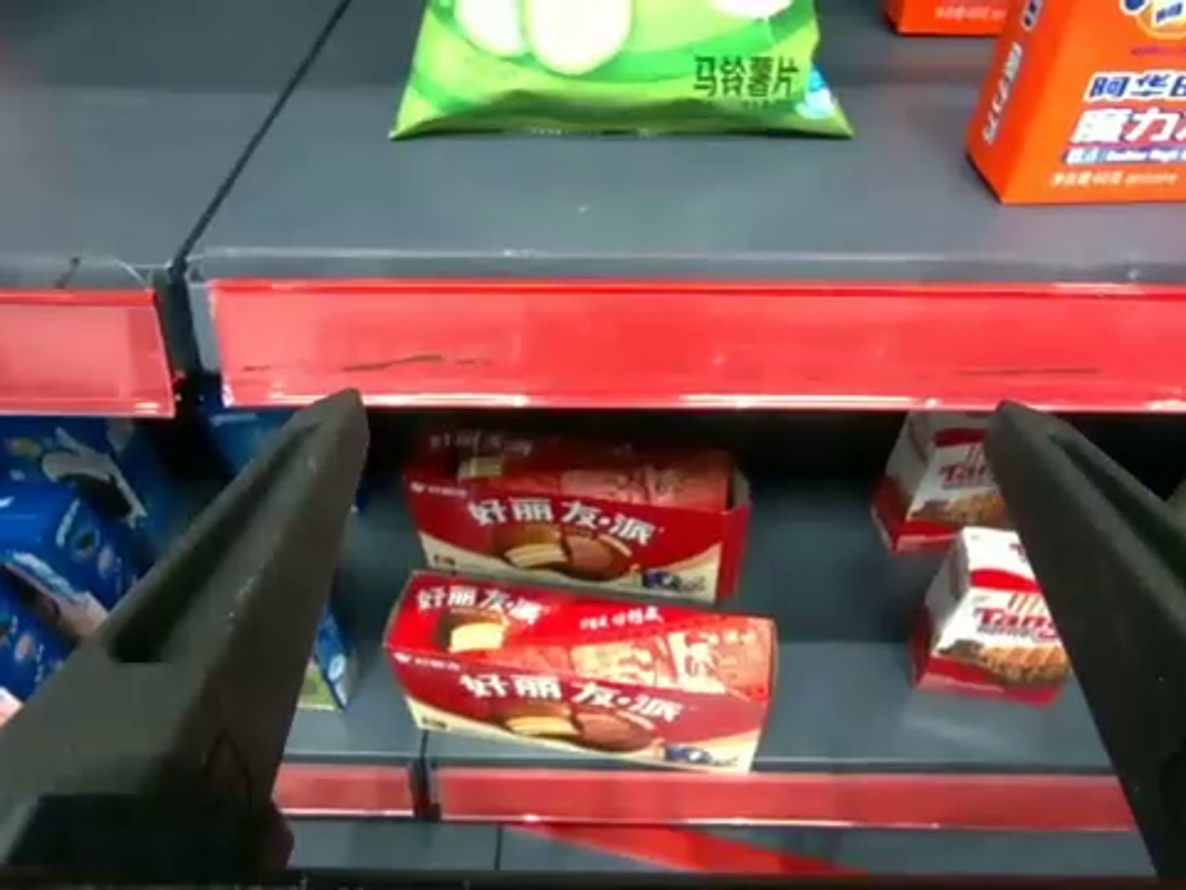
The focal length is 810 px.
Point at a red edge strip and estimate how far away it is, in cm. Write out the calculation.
Pixel: (804, 342)
Endpoints: (813, 409), (814, 283)
Span in the image = √((814 − 813)² + (409 − 283)²) = 126 px
Physical span ≈ 4.0 cm
Distance = focal length × physical span / span in the image = 810 × 4.0 / 126 = 25.7 cm
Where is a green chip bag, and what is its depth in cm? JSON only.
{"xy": [606, 63], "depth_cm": 27.7}
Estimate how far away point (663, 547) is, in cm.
63.6
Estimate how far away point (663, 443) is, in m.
0.64
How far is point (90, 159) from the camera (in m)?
0.29
